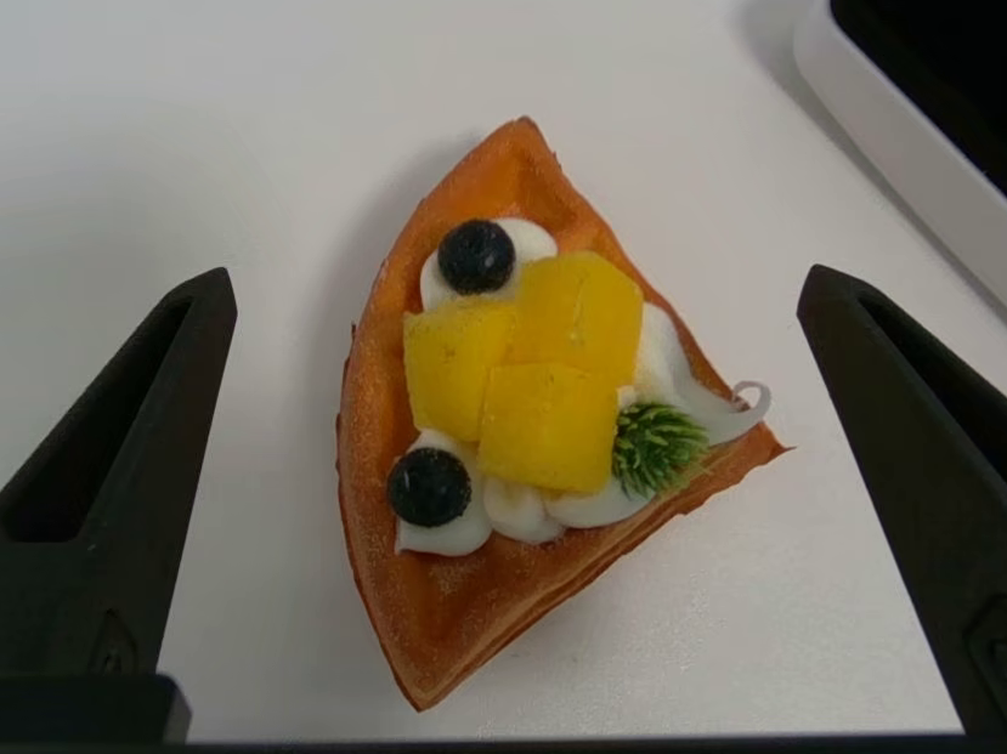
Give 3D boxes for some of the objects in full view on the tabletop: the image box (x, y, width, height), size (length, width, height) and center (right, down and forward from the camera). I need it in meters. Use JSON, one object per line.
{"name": "waffle with fruit", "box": [338, 118, 444, 592], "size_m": [0.077, 0.073, 0.056], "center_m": [-0.005, 0.004, 0.147]}

